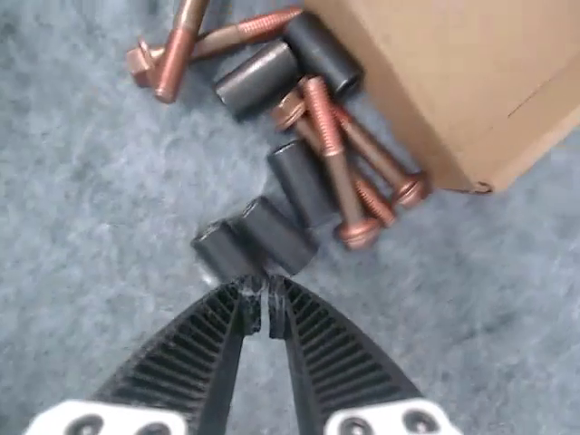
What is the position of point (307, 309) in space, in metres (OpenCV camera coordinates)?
(0.002, 0.025, 0.113)

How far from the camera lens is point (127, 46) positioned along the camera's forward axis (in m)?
0.171

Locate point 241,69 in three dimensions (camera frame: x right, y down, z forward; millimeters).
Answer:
(-23, -61, 167)

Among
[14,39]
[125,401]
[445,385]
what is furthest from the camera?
[445,385]

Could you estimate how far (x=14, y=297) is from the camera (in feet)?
0.555

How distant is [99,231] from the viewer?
173mm

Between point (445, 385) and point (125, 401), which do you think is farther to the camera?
point (445, 385)

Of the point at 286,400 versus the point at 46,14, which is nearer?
the point at 46,14

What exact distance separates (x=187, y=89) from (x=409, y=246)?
12.5 centimetres

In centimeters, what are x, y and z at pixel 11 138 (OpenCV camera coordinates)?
(-11.6, -3.2, 16.5)

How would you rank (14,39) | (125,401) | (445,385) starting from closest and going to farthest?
(125,401) < (14,39) < (445,385)

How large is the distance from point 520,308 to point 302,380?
16.6 centimetres

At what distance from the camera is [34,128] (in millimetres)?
166

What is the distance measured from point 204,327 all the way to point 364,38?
0.383 feet

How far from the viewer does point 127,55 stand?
0.520 feet

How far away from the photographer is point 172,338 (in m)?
0.096

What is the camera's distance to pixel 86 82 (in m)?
0.169

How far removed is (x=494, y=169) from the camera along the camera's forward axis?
15.9 centimetres

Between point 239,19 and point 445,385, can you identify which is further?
point 445,385

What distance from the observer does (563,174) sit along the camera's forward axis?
0.210 meters

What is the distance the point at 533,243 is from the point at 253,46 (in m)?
0.168

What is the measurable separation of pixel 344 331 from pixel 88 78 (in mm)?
146

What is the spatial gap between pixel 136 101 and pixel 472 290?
0.181 m
